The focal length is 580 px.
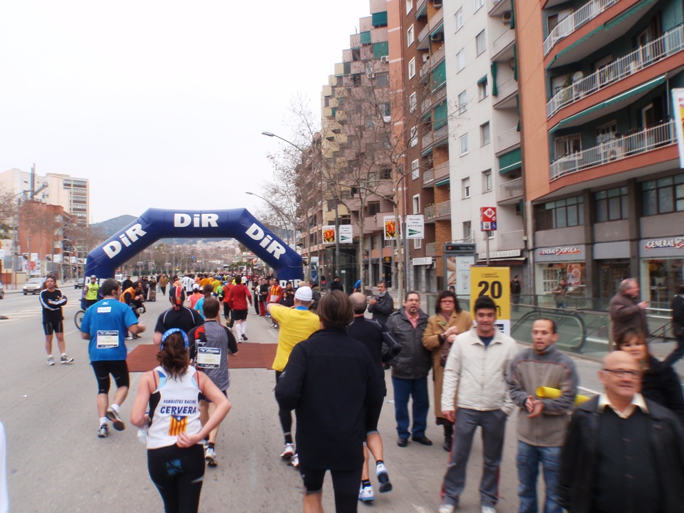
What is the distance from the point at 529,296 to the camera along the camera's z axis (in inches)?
656

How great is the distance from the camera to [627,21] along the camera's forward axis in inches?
838

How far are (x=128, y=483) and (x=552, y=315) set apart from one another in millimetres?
11203

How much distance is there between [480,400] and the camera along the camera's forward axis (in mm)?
4688

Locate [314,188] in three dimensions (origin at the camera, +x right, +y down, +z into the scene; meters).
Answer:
(-1.89, -4.58, 39.47)

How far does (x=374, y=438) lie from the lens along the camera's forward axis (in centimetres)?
483

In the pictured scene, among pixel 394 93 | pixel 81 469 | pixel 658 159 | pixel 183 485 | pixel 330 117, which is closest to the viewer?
pixel 183 485

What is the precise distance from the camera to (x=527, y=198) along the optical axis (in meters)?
30.3

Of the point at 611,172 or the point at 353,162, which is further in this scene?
the point at 353,162

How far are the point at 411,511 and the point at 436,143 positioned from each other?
4004 cm

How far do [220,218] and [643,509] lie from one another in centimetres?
2118

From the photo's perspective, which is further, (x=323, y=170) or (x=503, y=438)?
(x=323, y=170)

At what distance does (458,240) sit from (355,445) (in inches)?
1447

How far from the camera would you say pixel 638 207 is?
73.9 ft

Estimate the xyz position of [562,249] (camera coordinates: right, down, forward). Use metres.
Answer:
(10.32, -0.31, 27.30)

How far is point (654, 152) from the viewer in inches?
776

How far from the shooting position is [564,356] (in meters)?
4.27

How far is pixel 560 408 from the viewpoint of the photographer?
4094 millimetres

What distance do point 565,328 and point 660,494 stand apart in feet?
36.6

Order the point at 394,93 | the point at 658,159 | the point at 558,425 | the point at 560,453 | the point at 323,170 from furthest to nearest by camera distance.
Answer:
the point at 323,170 → the point at 394,93 → the point at 658,159 → the point at 558,425 → the point at 560,453

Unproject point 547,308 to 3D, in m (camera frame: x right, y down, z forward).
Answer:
(5.12, 1.30, 14.59)

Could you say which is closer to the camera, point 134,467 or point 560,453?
point 560,453

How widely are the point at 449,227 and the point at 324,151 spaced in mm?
12894
